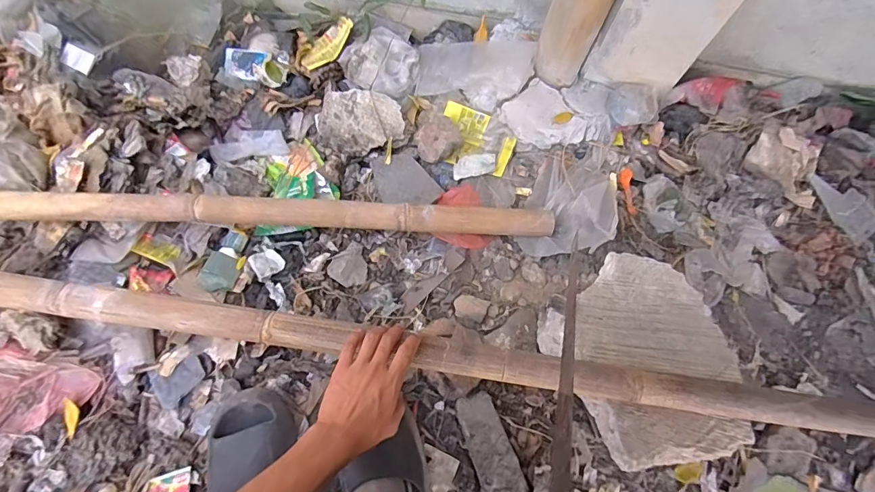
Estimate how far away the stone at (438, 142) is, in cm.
83.4
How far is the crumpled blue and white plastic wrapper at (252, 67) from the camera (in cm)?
87.5
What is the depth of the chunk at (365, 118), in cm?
82.9
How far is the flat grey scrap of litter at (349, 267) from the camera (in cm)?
76.1
